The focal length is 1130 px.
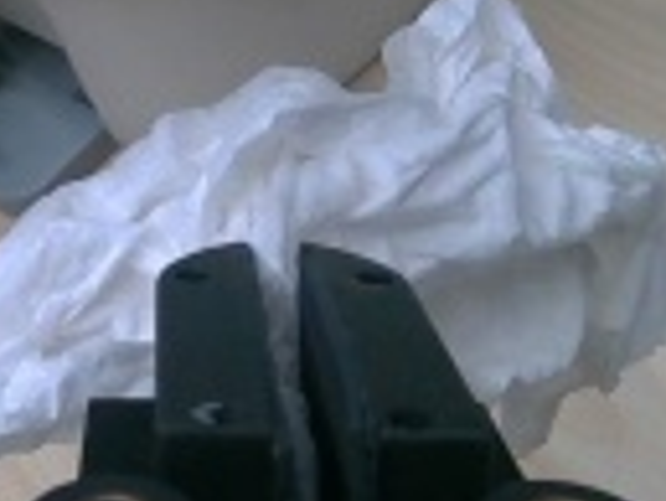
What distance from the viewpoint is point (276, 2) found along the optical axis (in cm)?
27.5

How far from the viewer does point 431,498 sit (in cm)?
7.2

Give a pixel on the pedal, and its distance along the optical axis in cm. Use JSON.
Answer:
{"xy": [23, 121], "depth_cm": 31.7}

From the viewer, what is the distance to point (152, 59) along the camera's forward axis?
275 mm

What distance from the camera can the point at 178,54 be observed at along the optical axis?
10.81 inches

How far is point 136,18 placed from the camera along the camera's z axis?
0.859 feet

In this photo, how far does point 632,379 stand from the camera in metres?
0.26

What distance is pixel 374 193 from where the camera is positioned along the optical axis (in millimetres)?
99
